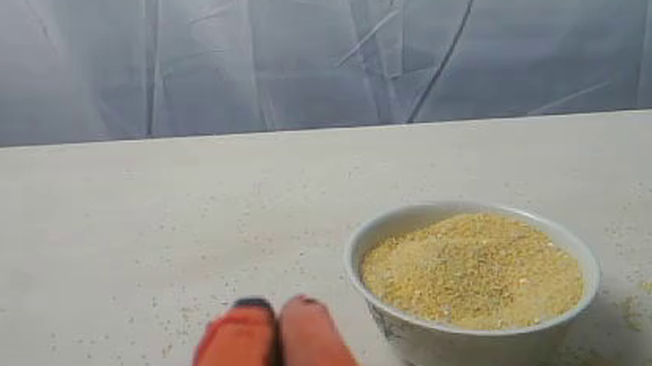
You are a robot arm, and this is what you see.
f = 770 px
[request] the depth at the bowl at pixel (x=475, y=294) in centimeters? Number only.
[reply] 39.6
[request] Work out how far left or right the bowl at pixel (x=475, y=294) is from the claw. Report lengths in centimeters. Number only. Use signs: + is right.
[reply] 10.2
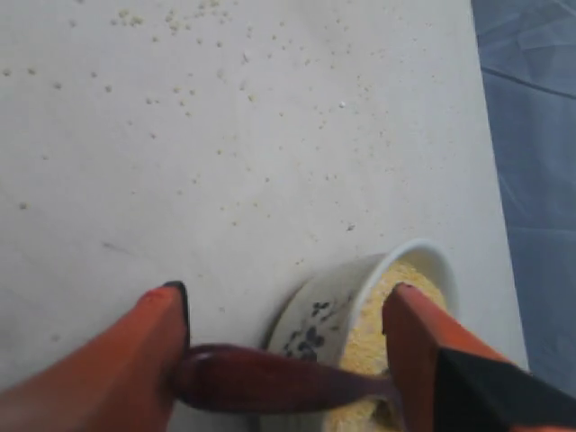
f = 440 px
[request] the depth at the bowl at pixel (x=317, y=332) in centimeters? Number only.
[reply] 15.5
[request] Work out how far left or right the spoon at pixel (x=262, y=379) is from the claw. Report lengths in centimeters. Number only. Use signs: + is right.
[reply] -0.7
